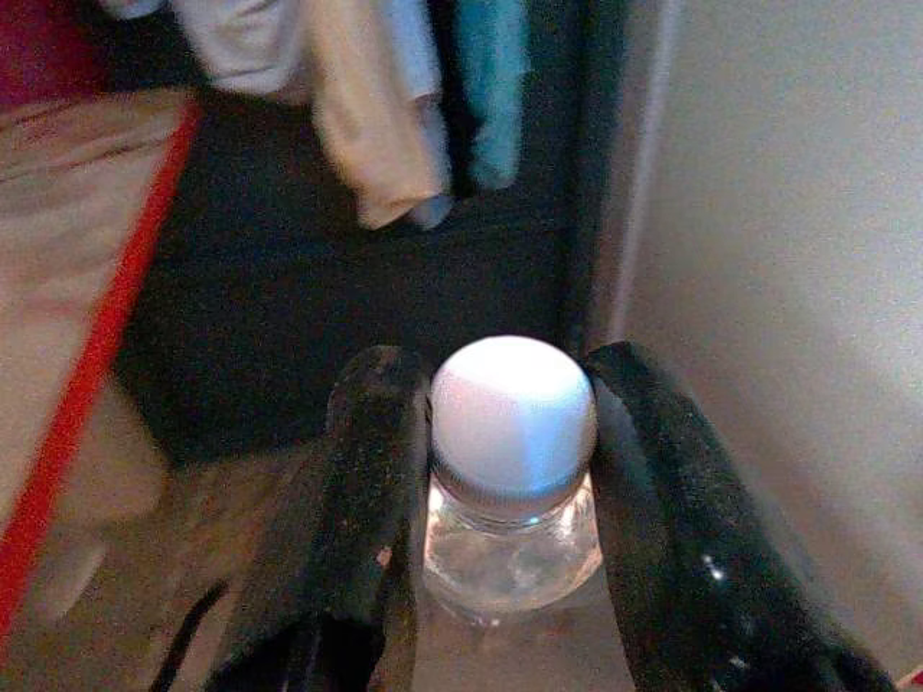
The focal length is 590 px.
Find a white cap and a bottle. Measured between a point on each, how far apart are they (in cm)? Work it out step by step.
White cap: pixel (514, 411), depth ≈ 8.6 cm
Bottle: pixel (511, 519), depth ≈ 8.6 cm
Offset across the image ≈ 1.6 cm
Depth offset = 8.6 − 8.6 = 0.0 cm
Straight-line distance = √(offset across the image² + depth offset²) = √(1.6² + 0.0²) = 1.6 cm
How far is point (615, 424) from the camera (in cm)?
7.9
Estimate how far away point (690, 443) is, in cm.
6.8
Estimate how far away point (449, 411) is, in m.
0.088
